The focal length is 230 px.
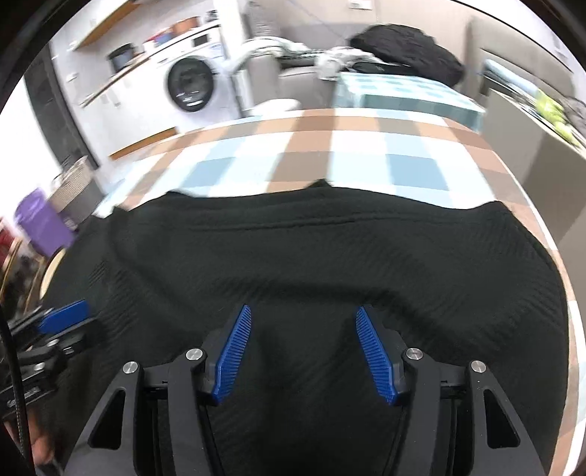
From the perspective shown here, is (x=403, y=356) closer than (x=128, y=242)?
Yes

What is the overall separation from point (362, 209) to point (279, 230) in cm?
7.3

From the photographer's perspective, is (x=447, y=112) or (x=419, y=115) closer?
(x=419, y=115)

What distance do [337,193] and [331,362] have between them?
149mm

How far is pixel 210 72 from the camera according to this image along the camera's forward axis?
139.1 centimetres

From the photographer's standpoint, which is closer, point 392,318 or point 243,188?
point 392,318

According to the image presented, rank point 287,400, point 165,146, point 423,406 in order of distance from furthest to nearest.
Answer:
1. point 165,146
2. point 287,400
3. point 423,406

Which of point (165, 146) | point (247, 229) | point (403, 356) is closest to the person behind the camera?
point (403, 356)

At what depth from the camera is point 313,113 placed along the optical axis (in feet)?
1.338

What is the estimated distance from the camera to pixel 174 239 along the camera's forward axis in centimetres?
20.2

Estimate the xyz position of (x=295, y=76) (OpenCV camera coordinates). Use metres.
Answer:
(0.005, -1.126, 1.303)

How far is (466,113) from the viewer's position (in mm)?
695

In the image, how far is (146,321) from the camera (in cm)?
14.9

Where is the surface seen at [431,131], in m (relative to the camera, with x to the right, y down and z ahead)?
(0.242, -0.193, 0.320)

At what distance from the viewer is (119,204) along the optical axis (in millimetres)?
340

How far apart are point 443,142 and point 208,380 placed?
1.362ft

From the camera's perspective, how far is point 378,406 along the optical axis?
9.3cm

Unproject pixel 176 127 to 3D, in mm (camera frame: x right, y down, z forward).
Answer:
(-1168, -1124, 1888)

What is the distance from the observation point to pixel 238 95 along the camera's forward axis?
1.560 m

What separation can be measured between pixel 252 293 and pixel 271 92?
1703 mm

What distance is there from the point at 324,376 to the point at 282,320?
45mm

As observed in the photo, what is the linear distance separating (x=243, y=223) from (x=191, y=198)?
8.8 cm

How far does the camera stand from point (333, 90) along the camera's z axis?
4.350 feet
